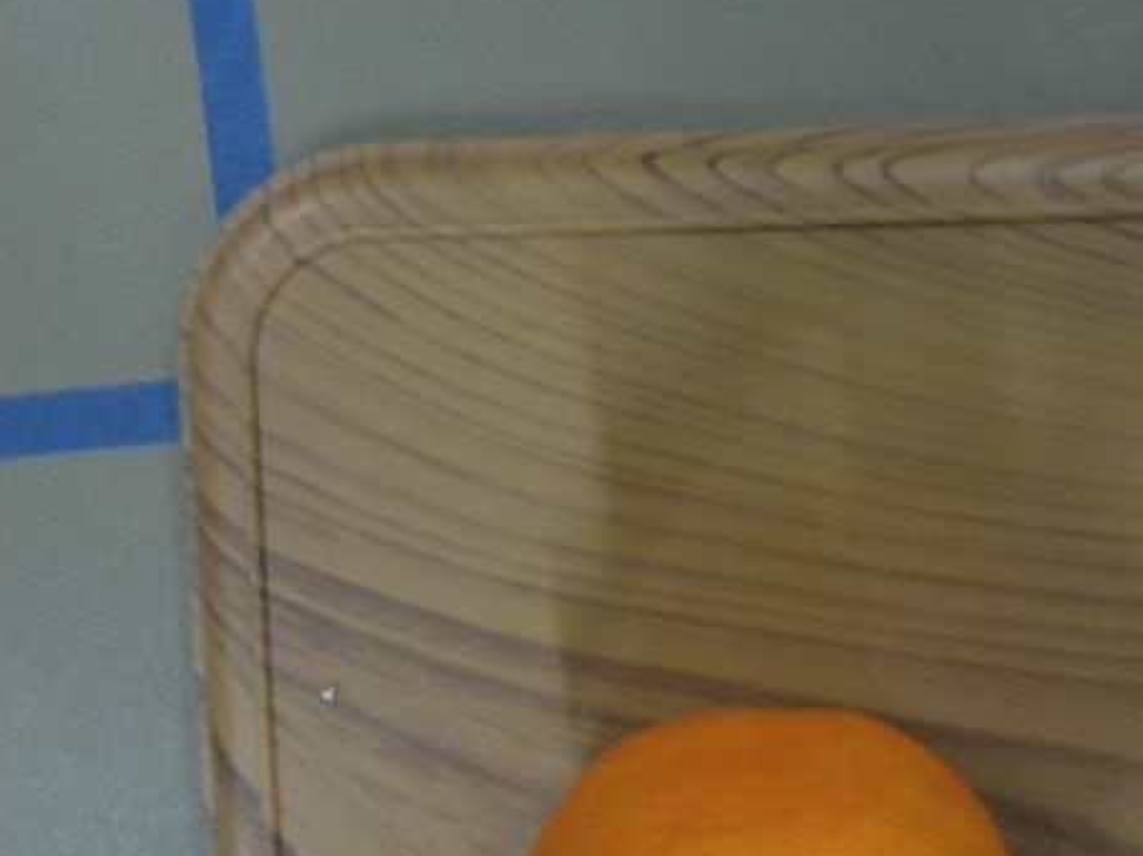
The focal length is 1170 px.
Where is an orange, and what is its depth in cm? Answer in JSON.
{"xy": [726, 806], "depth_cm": 13.8}
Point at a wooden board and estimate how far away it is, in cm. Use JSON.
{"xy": [1041, 444], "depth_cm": 17.1}
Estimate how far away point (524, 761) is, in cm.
17.7
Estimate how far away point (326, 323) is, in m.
0.174
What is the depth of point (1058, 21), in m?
0.175
